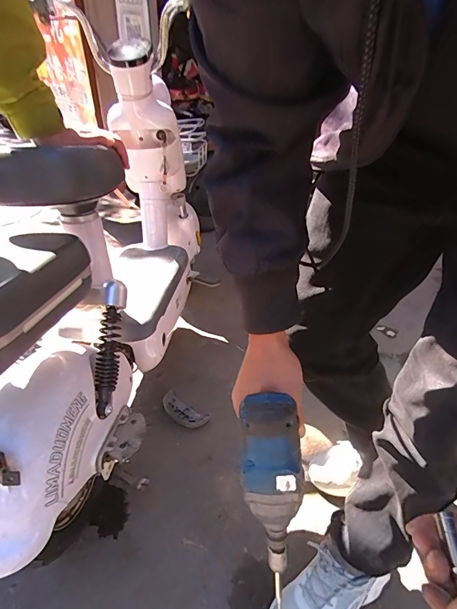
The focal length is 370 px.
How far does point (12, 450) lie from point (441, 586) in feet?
1.869

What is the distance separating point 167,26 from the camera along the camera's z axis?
1.011 metres

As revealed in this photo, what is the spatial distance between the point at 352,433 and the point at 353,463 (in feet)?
0.491

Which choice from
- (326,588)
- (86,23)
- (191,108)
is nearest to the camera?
(326,588)

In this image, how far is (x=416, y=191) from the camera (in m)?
0.450

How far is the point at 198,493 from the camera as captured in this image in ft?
2.882

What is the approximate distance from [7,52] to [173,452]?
2.916 ft

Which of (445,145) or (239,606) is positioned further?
(239,606)

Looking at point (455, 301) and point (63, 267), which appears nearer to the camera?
point (455, 301)

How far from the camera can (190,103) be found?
2139 millimetres

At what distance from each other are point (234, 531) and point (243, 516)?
37 mm

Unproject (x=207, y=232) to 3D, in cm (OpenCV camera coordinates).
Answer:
(-12.5, -42.7, 216.4)

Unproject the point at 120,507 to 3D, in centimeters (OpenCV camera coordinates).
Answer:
(-24.6, 46.3, 83.5)

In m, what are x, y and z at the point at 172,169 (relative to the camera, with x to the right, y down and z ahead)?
(-0.181, -0.436, 1.183)

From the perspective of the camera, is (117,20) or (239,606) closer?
(239,606)

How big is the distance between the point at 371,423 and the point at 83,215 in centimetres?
71.1

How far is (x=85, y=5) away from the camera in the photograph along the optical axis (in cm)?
145.0

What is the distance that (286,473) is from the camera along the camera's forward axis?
34.5 centimetres

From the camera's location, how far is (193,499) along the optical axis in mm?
866

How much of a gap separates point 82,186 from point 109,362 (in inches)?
13.24

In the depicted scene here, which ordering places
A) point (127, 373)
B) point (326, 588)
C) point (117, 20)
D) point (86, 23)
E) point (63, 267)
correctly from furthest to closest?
point (117, 20), point (86, 23), point (127, 373), point (326, 588), point (63, 267)

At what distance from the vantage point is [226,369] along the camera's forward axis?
49.87 inches

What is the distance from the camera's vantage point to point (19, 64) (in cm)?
58.3
